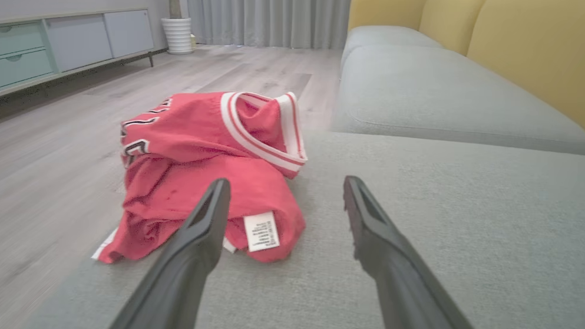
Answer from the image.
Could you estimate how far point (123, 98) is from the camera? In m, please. 1.84 metres
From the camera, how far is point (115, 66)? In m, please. 2.68 metres
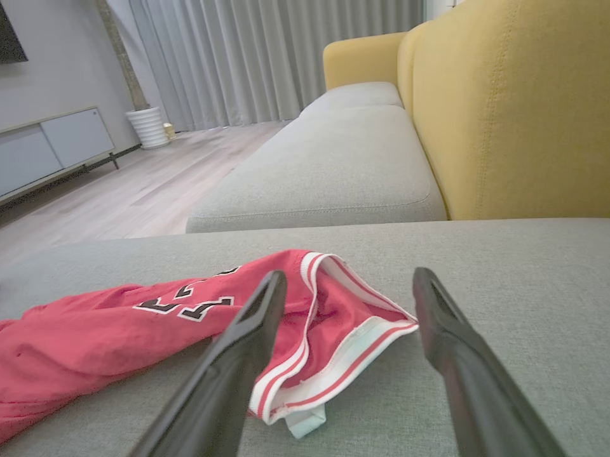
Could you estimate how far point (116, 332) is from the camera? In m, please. 0.25 metres
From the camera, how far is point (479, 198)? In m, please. 0.52 metres
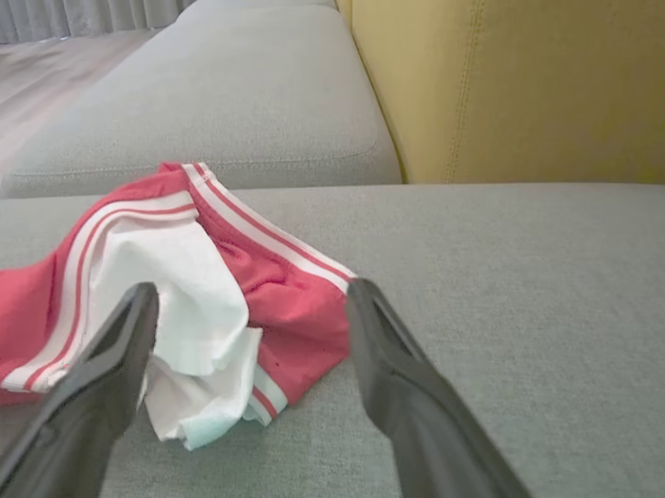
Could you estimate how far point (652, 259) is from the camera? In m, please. 0.34 metres
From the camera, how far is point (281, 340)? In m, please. 0.24 metres
